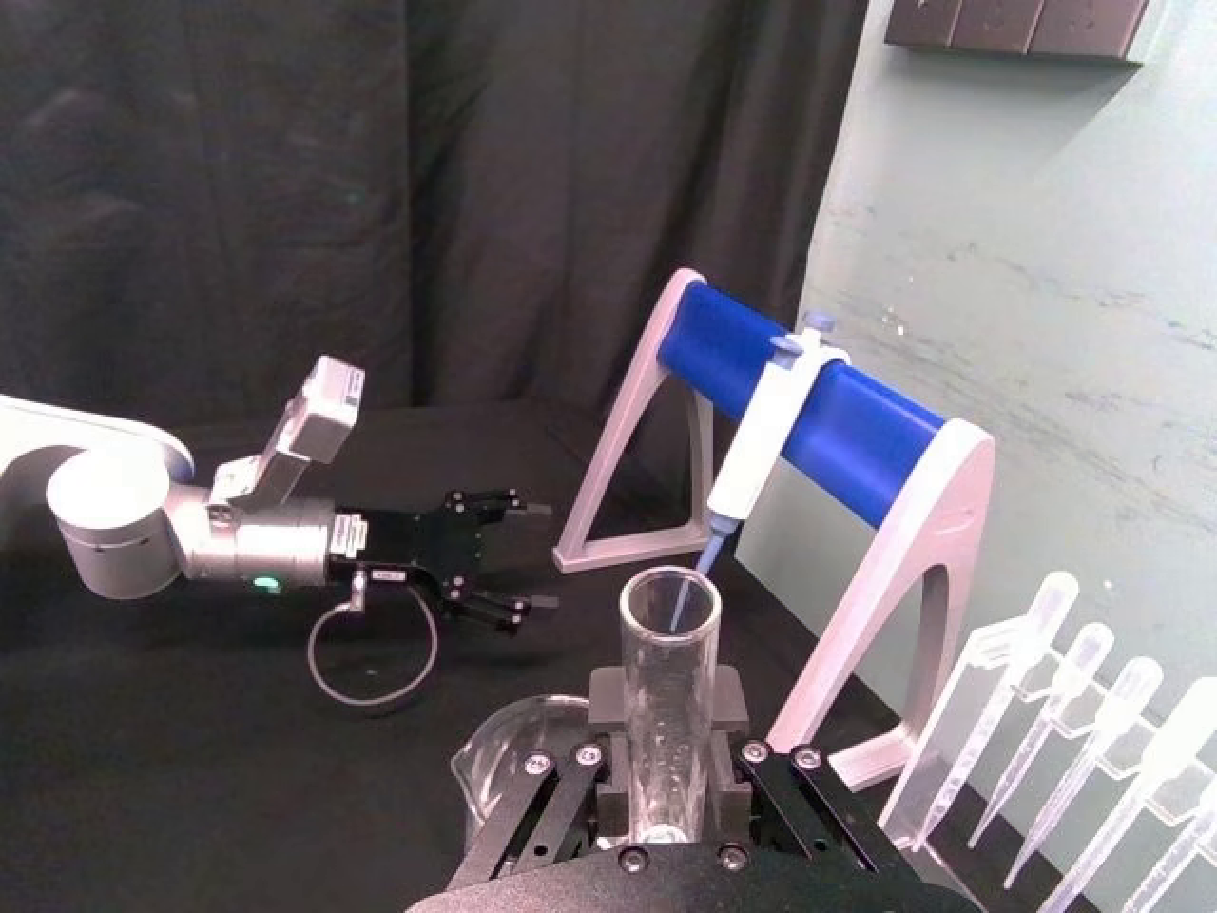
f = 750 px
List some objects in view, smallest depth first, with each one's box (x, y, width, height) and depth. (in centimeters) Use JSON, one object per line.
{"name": "white pipette", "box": [1004, 656, 160, 232], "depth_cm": 32.0}
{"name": "white pipette", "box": [1038, 677, 179, 236], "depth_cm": 32.5}
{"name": "white pipette", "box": [968, 622, 146, 226], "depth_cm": 33.6}
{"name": "white pipette", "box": [911, 571, 167, 281], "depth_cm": 34.8}
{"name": "glass beaker", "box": [449, 694, 140, 156], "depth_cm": 35.0}
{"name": "white pipette", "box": [669, 312, 179, 321], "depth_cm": 45.1}

